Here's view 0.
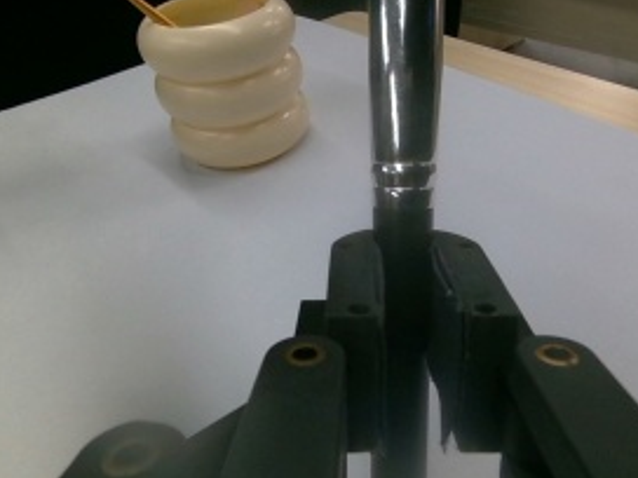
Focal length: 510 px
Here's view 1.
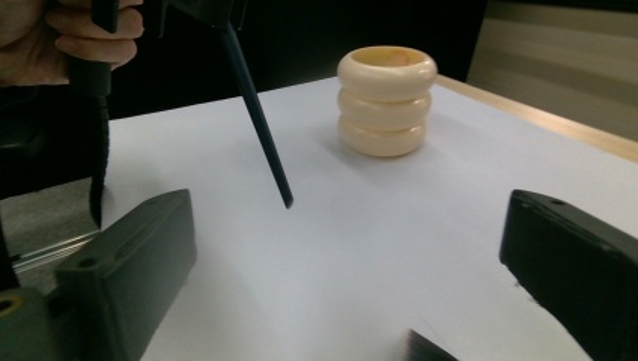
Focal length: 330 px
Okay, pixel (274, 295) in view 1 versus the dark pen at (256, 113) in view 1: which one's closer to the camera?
Comparing pixel (274, 295) in view 1 with the dark pen at (256, 113) in view 1, the nearer to the camera is the dark pen at (256, 113) in view 1.

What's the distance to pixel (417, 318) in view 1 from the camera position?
From the lens, pixel (417, 318) in view 1 is about 21 cm away.

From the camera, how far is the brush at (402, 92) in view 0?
Looking through the camera, the brush at (402, 92) in view 0 is about 8 cm away.

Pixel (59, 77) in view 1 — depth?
The depth of pixel (59, 77) in view 1 is 22 cm.

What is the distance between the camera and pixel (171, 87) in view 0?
The z-distance from the camera to pixel (171, 87) in view 0 is 34 cm.

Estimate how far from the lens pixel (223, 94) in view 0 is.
Pixel (223, 94) in view 0 is at a depth of 33 cm.

